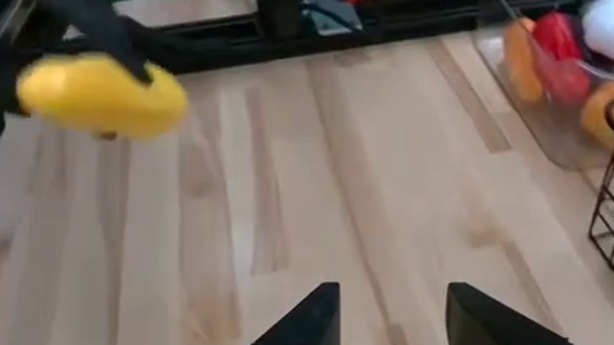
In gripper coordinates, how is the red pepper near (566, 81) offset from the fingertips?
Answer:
right: 17.4 cm / up: 2.7 cm / forward: 34.8 cm
